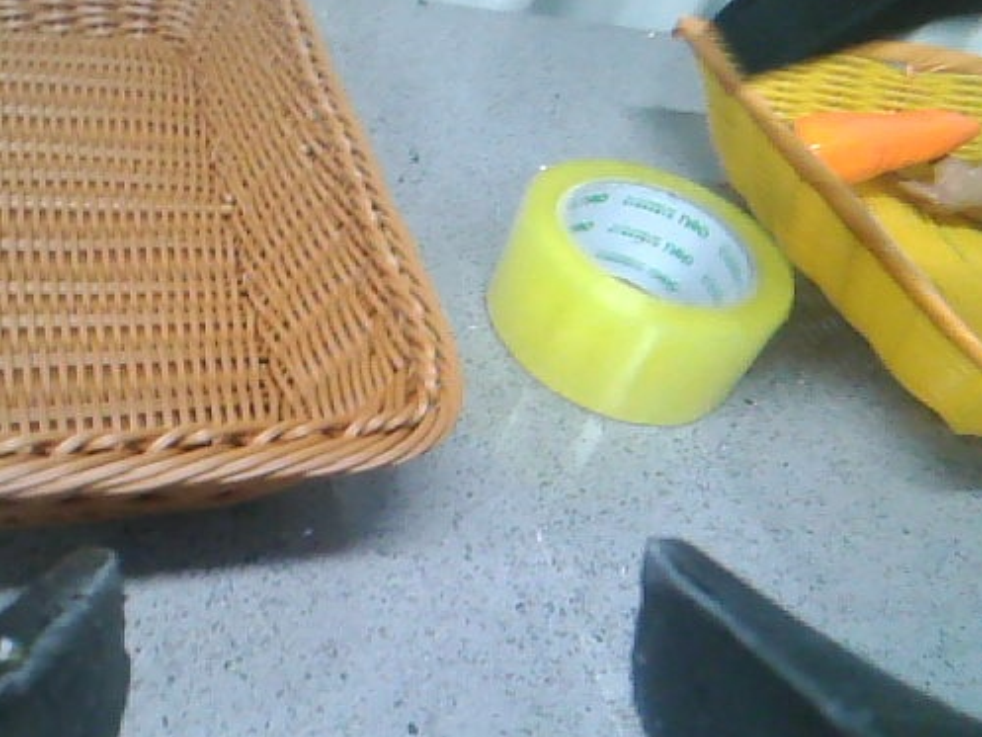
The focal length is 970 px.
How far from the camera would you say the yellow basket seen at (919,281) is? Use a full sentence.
In this image, the depth of the yellow basket seen at (919,281) is roughly 37.3cm.

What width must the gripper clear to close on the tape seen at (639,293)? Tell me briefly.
The width of the tape seen at (639,293) is 10.3cm.

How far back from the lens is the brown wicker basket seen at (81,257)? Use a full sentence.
The picture puts the brown wicker basket seen at (81,257) at a depth of 34.8cm.

